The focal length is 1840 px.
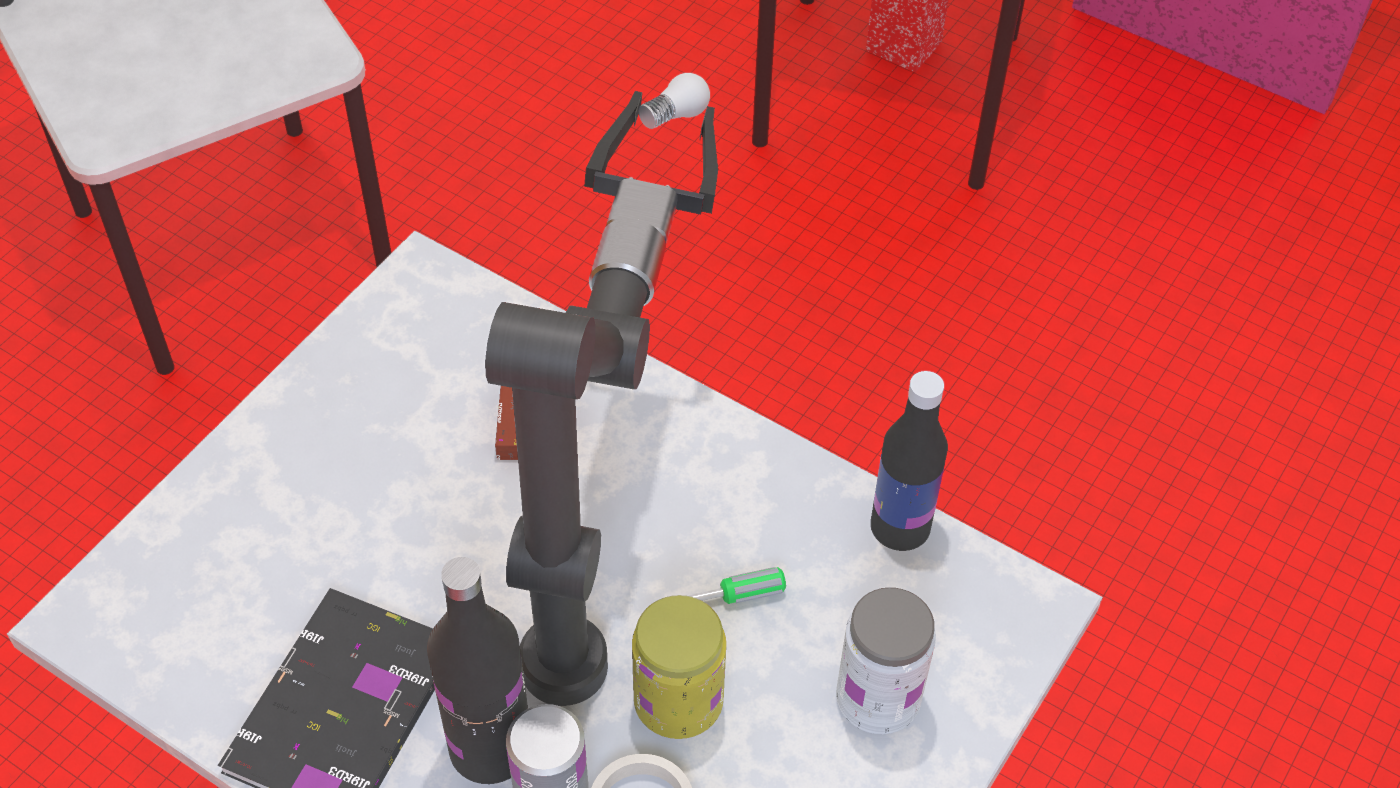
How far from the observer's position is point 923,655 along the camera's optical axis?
158.7 centimetres

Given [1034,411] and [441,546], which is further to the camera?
[1034,411]

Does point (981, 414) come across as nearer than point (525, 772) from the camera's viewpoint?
No

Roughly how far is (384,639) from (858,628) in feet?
1.48

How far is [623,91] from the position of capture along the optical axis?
10.734 ft

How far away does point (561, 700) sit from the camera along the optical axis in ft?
5.52

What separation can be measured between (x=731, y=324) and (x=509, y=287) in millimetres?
997

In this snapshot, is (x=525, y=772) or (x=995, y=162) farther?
(x=995, y=162)

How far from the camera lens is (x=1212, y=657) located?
8.559ft

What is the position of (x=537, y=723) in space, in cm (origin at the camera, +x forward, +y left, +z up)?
(155.1, 13.7, -27.8)

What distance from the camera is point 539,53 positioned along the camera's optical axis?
332.7cm

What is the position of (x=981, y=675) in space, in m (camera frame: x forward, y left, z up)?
(1.721, -0.263, -0.263)

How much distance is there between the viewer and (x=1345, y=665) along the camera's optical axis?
2.60 metres

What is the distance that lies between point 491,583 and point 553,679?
0.469 ft

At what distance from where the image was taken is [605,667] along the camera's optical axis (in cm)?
169.6

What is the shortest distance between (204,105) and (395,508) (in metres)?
1.01

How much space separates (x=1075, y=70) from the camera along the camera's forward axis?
3.32 m
